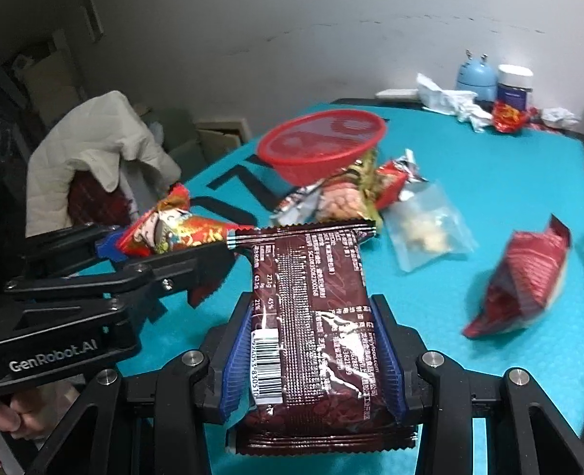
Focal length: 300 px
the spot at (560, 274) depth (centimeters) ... 13
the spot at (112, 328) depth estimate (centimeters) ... 8
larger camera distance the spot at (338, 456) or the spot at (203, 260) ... spot at (338, 456)
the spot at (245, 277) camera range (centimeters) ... 30
